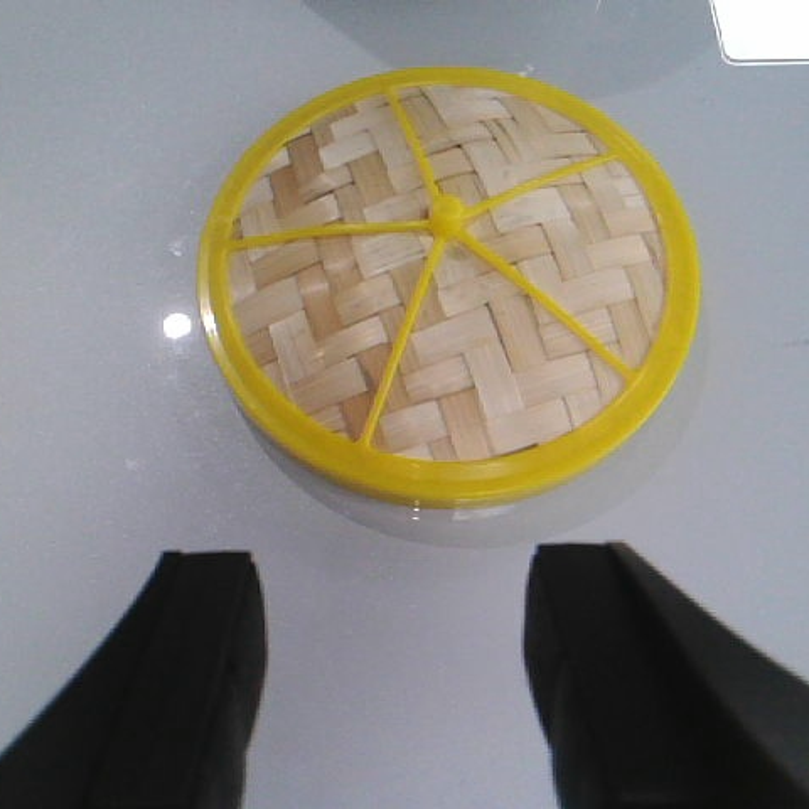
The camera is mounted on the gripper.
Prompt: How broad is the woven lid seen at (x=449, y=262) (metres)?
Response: 0.216 m

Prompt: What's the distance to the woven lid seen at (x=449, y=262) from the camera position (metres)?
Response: 0.345 m

